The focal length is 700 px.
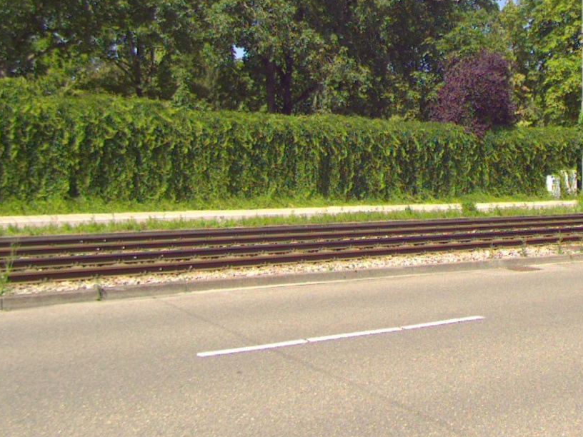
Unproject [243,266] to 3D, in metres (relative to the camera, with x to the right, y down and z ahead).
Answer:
(-0.62, 0.61, 9.66)

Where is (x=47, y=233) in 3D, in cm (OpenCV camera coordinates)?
(-462, 24, 1409)

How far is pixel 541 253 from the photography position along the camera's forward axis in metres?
11.3

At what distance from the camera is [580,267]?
9.99m

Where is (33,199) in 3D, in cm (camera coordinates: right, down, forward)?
(-668, -51, 1923)

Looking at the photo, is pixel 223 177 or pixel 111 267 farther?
pixel 223 177

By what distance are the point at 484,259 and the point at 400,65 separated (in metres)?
24.3

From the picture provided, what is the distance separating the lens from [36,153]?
1956cm

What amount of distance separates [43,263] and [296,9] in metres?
26.1

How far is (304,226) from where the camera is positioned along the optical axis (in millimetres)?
16624

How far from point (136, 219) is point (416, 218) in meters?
6.97

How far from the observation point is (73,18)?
2872cm

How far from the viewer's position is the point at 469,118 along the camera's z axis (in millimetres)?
26632

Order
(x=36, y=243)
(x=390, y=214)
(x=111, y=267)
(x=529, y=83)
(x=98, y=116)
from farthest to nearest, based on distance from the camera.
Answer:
1. (x=529, y=83)
2. (x=98, y=116)
3. (x=390, y=214)
4. (x=36, y=243)
5. (x=111, y=267)

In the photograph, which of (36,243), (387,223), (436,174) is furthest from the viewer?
(436,174)

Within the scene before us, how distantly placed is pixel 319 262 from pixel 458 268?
79.6 inches

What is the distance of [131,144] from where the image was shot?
20706 millimetres

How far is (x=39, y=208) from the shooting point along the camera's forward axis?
18675 mm

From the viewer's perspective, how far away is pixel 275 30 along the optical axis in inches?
1124

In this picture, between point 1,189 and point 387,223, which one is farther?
point 1,189

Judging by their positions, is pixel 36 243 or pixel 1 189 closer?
pixel 36 243

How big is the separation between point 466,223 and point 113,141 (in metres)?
10.2

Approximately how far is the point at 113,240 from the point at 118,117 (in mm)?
8040
